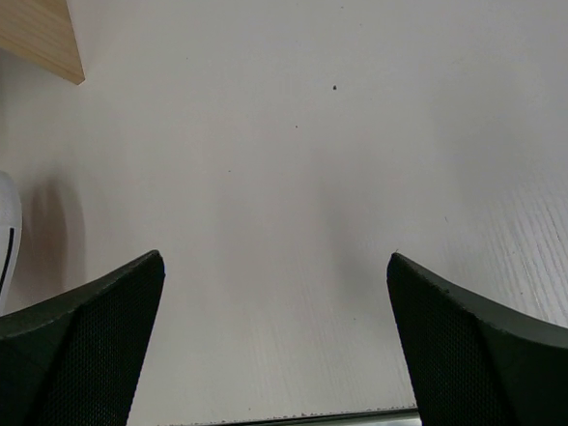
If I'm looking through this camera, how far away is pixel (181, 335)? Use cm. Roughly 38.5 centimeters.
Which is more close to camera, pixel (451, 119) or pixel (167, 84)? Pixel (451, 119).
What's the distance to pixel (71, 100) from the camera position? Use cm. Roughly 48.9 centimeters.
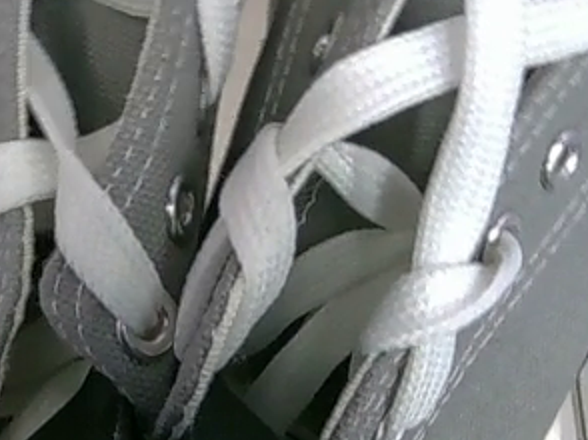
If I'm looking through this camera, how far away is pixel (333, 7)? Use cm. Roughly 12.3 centimeters.
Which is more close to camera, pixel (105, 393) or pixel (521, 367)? Pixel (105, 393).
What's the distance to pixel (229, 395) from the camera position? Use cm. Roughly 10.6 centimeters.
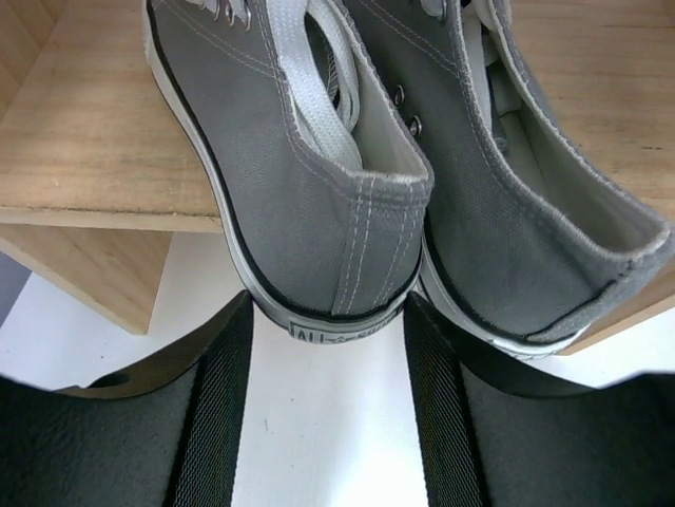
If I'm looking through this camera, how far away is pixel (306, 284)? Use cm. Roughly 12.7 centimeters.
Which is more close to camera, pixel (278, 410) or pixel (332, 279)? Pixel (332, 279).
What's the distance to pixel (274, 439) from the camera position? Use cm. Roughly 33.6 centimeters.
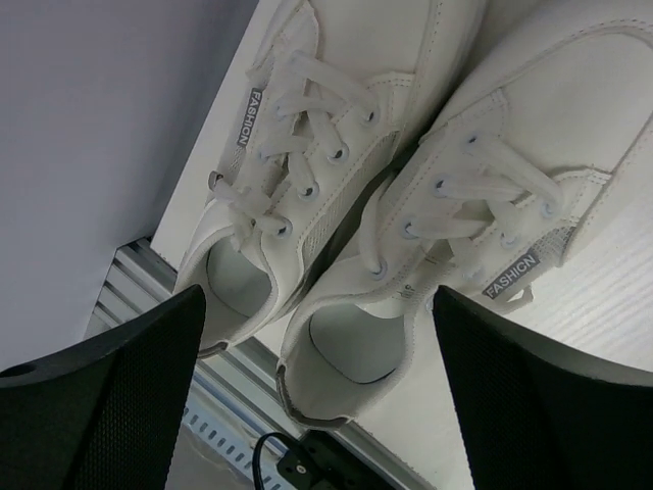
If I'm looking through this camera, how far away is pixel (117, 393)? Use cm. Roughly 8.5 centimeters.
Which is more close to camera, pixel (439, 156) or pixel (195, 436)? Pixel (439, 156).
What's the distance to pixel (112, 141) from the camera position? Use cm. Roughly 24.3 centimeters.
